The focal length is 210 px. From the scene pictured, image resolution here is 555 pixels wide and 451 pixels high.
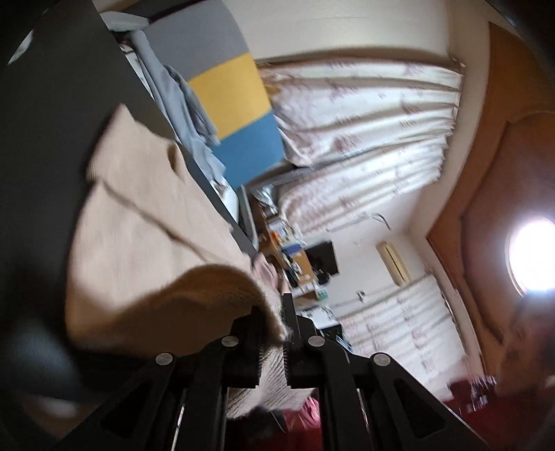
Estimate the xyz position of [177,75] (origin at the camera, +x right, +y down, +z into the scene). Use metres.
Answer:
(-0.400, -0.701, 0.620)

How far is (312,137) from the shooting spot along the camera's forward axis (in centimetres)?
131.6

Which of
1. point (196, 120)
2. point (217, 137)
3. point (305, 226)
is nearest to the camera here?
point (196, 120)

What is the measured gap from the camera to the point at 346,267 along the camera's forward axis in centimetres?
338.0

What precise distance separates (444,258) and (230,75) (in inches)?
136.20

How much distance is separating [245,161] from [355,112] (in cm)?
85.6

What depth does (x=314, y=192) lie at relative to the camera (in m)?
1.780

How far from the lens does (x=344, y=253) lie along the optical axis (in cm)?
324.2

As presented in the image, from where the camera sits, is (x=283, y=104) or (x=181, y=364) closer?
(x=181, y=364)

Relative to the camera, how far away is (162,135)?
15.08 inches

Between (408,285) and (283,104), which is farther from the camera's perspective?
(408,285)

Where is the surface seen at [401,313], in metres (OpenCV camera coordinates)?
(2.066, 1.133, 2.832)

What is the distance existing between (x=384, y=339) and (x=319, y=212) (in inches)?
91.27

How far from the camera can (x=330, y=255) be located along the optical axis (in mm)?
2931

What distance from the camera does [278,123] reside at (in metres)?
1.224

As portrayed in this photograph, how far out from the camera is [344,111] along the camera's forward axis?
1193 mm

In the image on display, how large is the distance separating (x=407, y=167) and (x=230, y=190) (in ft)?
5.671

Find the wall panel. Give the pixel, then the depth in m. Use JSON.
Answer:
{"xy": [229, 90], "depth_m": 0.819}
